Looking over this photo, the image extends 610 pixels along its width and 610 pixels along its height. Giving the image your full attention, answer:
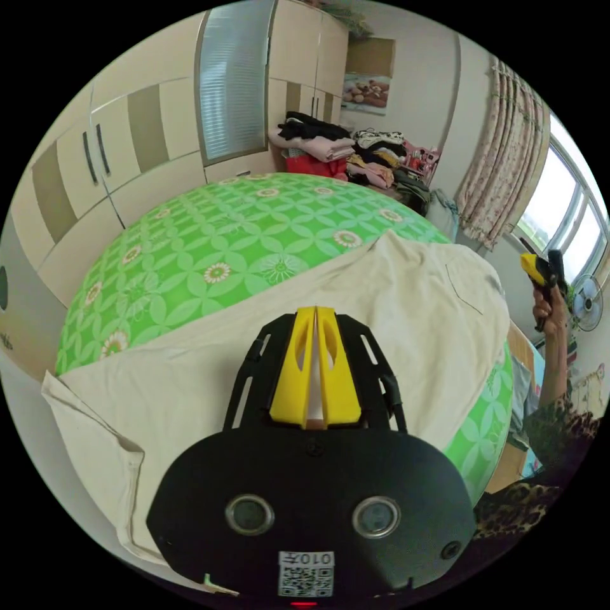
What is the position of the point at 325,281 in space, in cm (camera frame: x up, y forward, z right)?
(5.5, 32.0, 3.3)

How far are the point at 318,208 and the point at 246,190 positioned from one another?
0.307 metres

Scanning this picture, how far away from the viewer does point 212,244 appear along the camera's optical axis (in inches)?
14.29

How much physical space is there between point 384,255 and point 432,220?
144.9 centimetres

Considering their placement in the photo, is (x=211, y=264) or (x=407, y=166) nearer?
(x=211, y=264)

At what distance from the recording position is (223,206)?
47.7 cm

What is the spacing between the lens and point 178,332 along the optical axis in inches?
9.26

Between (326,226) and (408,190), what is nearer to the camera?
(326,226)

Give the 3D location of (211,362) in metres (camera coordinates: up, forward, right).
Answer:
(-0.068, 0.214, -0.127)

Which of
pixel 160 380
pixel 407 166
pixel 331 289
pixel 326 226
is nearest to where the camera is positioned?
pixel 160 380

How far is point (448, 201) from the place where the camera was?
120.3 cm

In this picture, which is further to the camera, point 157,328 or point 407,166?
point 407,166

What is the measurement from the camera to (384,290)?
12.16 inches

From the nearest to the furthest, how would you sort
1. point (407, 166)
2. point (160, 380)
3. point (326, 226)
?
1. point (160, 380)
2. point (326, 226)
3. point (407, 166)

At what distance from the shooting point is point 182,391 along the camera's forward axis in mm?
194

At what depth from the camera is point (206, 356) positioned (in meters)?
0.217

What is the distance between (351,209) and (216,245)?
1.357 ft

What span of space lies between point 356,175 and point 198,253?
1564 mm

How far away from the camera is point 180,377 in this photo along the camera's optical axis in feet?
0.660

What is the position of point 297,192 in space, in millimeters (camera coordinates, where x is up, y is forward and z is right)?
(417, 548, -32)

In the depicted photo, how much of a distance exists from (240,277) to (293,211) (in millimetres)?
277

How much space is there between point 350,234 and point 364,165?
4.699ft

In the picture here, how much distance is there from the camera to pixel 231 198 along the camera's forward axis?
512 millimetres
